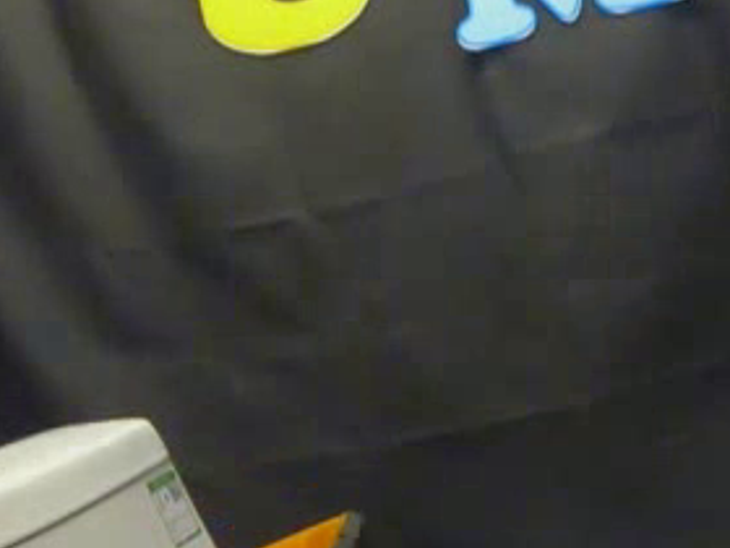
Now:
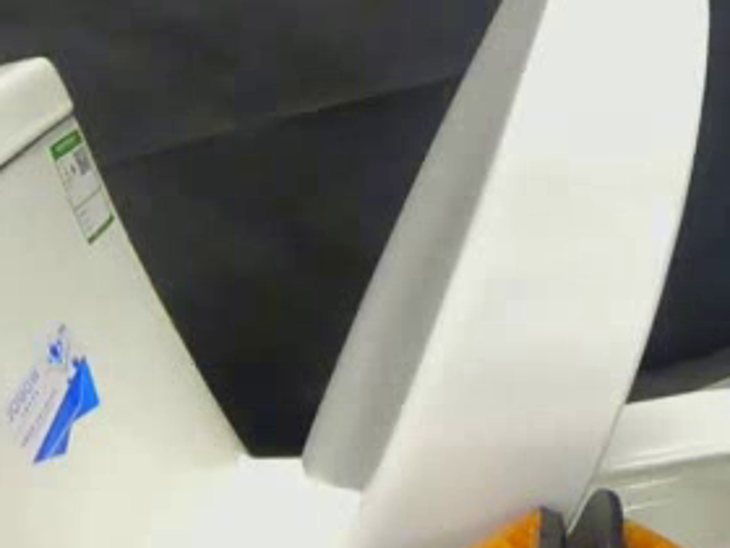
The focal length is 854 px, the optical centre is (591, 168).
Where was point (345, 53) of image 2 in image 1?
[450, 390]
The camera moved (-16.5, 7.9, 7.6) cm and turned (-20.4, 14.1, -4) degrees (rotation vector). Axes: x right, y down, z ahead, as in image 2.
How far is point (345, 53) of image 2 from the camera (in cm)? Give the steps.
In image 1: (450, 390)
Lens distortion: too large to triangulate
Depth: about 92.5 cm
